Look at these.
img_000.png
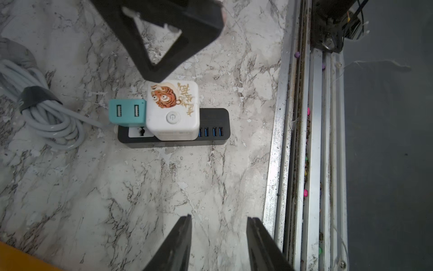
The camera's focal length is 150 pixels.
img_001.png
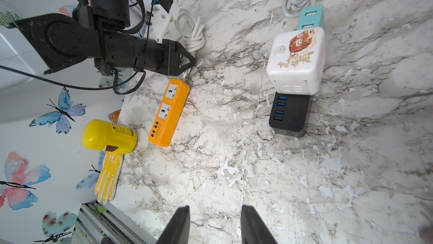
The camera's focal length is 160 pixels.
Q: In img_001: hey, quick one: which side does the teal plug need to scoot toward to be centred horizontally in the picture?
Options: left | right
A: left
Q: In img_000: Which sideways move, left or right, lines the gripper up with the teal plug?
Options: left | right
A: left
